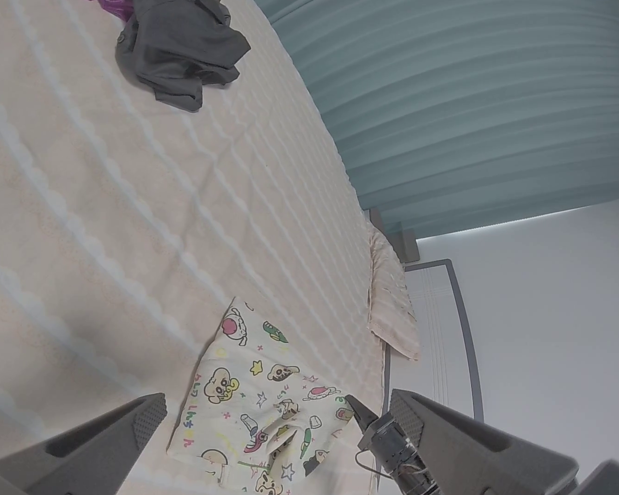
Question: How far is the point at (x=199, y=165) to the point at (x=349, y=477) (cm)? No need to be exact. Tell me briefly.
Answer: They're about 88 cm apart.

Question: Which has the lower depth value, the point at (x=330, y=484) or the point at (x=396, y=320)? Tell me briefly.
Answer: Going with the point at (x=330, y=484).

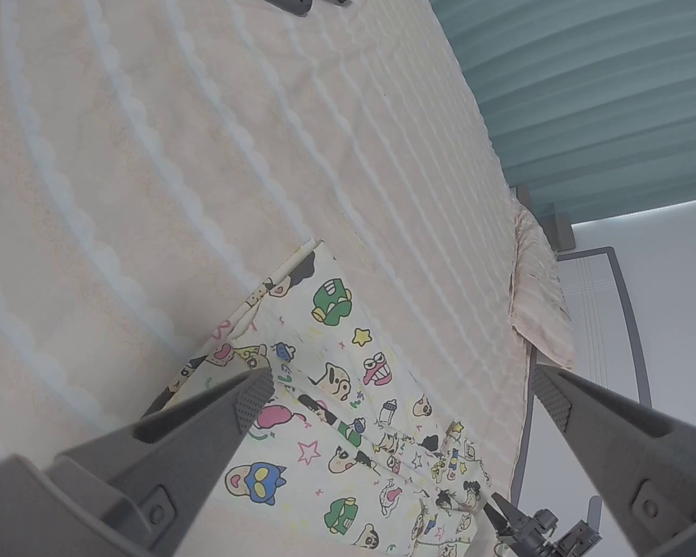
Question: How far is the point at (x=328, y=28) to the point at (x=548, y=168) (cm)? No need to be exact. Tell me briefly.
Answer: They're about 151 cm apart.

Question: Which has the lower depth value, the point at (x=363, y=227) or the point at (x=553, y=155)? Tell me briefly.
Answer: Going with the point at (x=363, y=227).

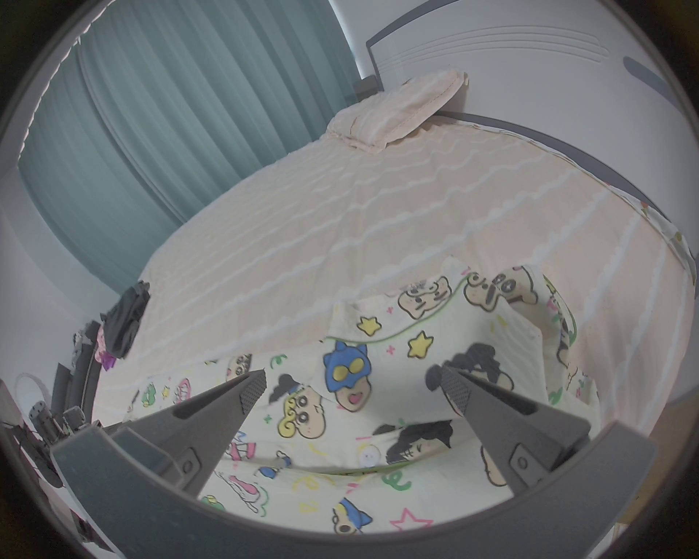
Question: How far is the point at (x=292, y=212) to the point at (x=219, y=181) (cm)? No need to be exact. Tell me briefly.
Answer: They're about 129 cm apart.

Question: Which has the lower depth value, the point at (x=293, y=339) or the point at (x=263, y=269)? Tell me briefly.
Answer: Going with the point at (x=293, y=339).

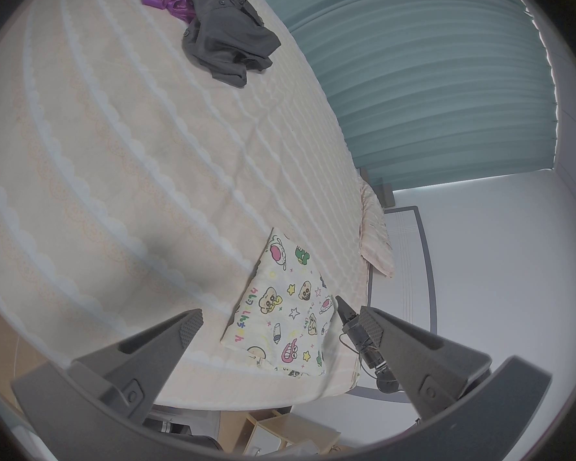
Question: How far is the point at (x=394, y=227) to the point at (x=397, y=313) (cm)? No need to be exact. Tell me briefly.
Answer: They're about 72 cm apart.

Question: Which has the lower depth value, the point at (x=311, y=90) or the point at (x=374, y=89)? Tell me briefly.
Answer: Going with the point at (x=311, y=90).

